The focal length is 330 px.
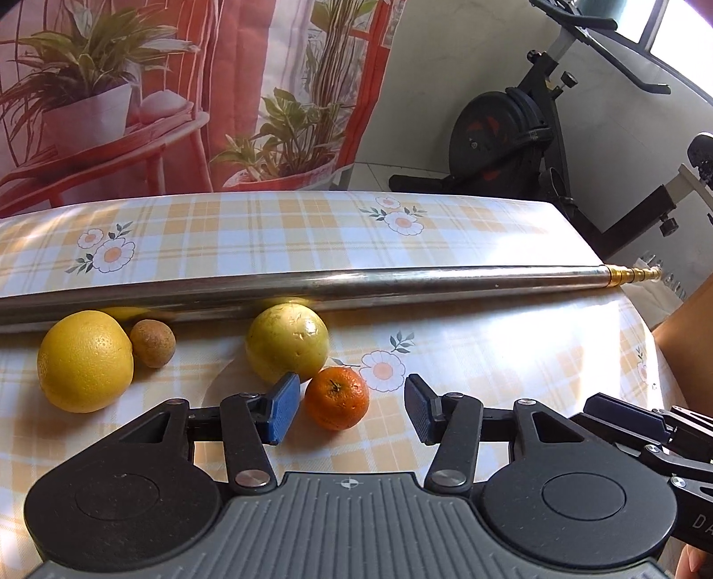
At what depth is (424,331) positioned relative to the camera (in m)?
0.24

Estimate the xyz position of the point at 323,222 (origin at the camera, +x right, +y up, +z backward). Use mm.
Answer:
(-24, 71, -294)

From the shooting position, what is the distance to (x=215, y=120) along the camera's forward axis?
50.4 cm

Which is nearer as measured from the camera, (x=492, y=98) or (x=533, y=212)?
(x=533, y=212)

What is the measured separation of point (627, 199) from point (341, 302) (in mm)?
1126

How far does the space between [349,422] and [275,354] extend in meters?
0.05

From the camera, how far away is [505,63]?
39.29 inches

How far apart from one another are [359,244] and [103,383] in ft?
0.73

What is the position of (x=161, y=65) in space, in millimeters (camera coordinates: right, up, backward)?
(-278, 348, -338)

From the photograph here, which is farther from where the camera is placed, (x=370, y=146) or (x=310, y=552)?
(x=370, y=146)

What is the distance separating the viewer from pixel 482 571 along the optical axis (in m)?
0.04

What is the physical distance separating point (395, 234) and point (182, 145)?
1.397ft

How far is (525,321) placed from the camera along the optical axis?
0.27 m

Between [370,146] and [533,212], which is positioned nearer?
[533,212]

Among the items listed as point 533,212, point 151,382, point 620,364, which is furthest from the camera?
point 533,212

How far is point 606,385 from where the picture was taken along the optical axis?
24.6cm

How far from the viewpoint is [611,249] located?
640mm

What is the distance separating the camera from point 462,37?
3.010 ft

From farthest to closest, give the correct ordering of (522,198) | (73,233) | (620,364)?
(522,198) → (620,364) → (73,233)

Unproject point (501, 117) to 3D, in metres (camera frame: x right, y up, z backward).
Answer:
(0.512, 0.624, -0.924)

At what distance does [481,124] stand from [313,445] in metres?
1.22

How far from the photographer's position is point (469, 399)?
0.332 ft

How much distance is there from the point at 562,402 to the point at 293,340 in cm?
21.9
